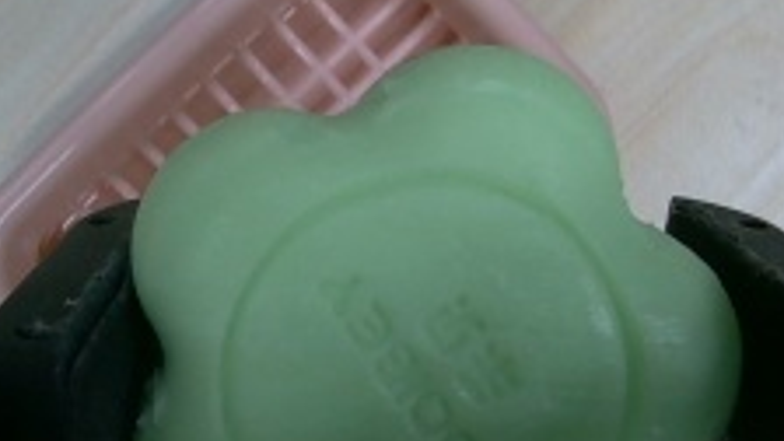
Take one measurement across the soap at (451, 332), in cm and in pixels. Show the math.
True size ≈ 6.0 cm
Edges: (159, 332), (736, 332)
Size in pixels = 736 - 159 = 577 px
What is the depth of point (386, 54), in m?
0.17
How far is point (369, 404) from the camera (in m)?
0.07
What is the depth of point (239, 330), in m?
0.07
